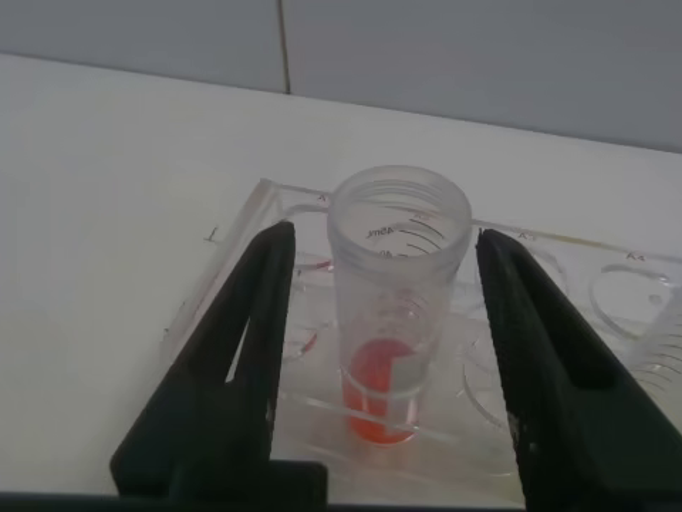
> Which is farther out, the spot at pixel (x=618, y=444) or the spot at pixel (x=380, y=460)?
the spot at pixel (x=380, y=460)
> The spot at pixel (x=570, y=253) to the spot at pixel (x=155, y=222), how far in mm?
235 mm
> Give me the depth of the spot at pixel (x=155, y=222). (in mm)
269 mm
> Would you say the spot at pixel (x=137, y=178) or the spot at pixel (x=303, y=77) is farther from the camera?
the spot at pixel (x=303, y=77)
